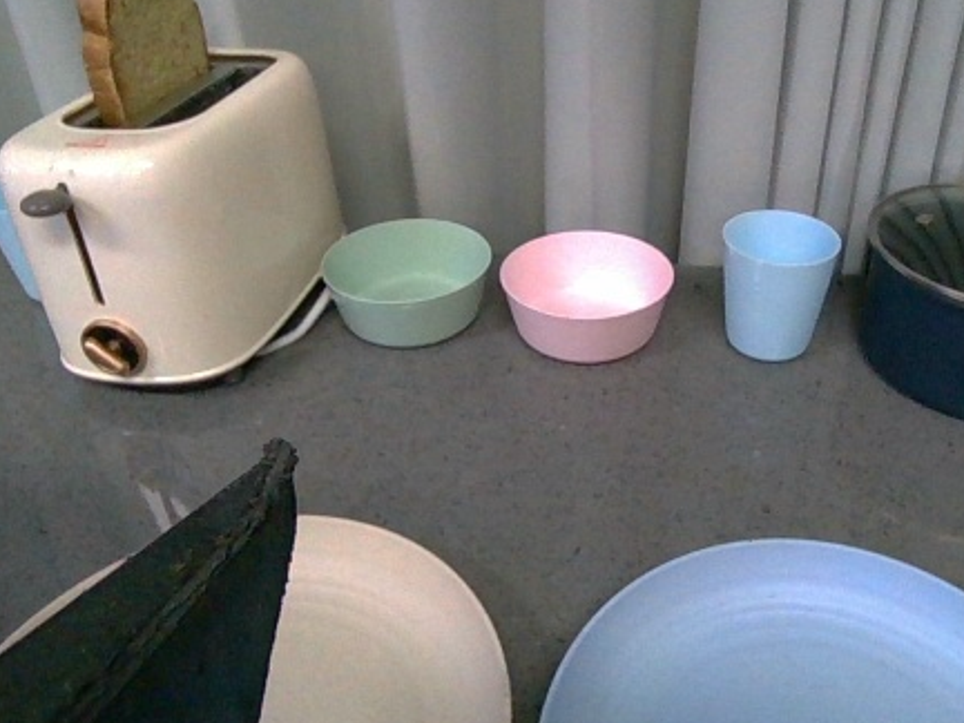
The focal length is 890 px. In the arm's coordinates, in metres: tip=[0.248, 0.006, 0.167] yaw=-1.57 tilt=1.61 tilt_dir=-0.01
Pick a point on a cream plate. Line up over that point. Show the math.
Cream plate: pixel (384, 679)
Spot straight below the gripper: below the picture
Gap right in the picture ≈ -0.098 m
Gap up in the picture ≈ 0.176 m
Picture right, in the arm's axes = (cos(yaw), sin(yaw)) = (cos(-1.57), sin(-1.57)) = (0.001, -1.000)
Picture up, in the arm's axes = (-sin(yaw), cos(yaw)) = (1.000, 0.001)
Move = gap right · picture right + gap up · picture up = -0.098 · (0.001, -1.000) + 0.176 · (1.000, 0.001) = (0.176, 0.098) m
Target = tip + move = (0.248, 0.006) + (0.176, 0.098) = (0.424, 0.104) m
Distance to move = √(0.176² + 0.098²) = 0.201 m
Lined up to begin with (within 0.02 m)? 0.201 ≥ 0.02, so no
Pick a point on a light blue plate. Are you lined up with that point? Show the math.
Light blue plate: pixel (828, 688)
Spot straight below the gripper: below the picture
Gap right in the picture ≈ 0.091 m
Gap up in the picture ≈ 0.177 m
Picture right, in the arm's axes = (cos(yaw), sin(yaw)) = (cos(-1.57), sin(-1.57)) = (0.001, -1.000)
Picture up, in the arm's axes = (-sin(yaw), cos(yaw)) = (1.000, 0.001)
Move = gap right · picture right + gap up · picture up = 0.091 · (0.001, -1.000) + 0.177 · (1.000, 0.001) = (0.177, -0.091) m
Target = tip + move = (0.248, 0.006) + (0.177, -0.091) = (0.425, -0.085) m
Distance to move = √(0.177² + (-0.091)²) = 0.199 m
Lined up (within 0.02 m)? 0.199 ≥ 0.02, so no
